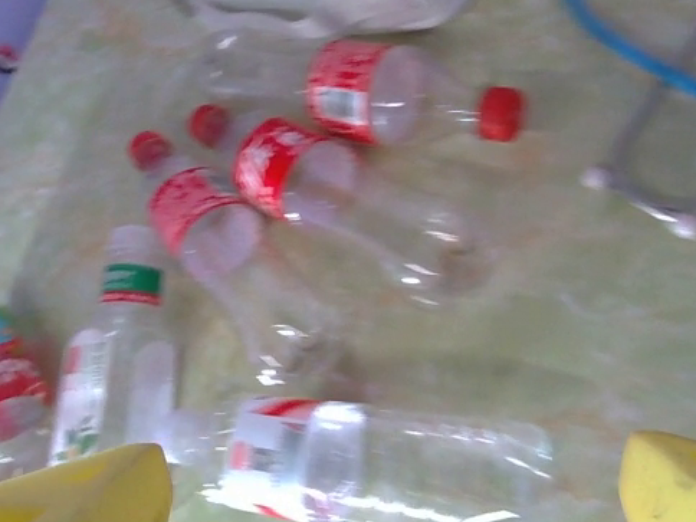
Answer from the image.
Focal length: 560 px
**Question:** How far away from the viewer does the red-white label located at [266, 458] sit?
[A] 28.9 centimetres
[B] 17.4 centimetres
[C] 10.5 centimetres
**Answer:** [A]

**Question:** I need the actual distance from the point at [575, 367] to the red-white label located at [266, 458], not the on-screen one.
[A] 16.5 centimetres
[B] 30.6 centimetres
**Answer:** [A]

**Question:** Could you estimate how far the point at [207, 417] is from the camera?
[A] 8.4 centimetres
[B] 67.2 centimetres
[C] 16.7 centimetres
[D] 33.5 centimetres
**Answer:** [D]

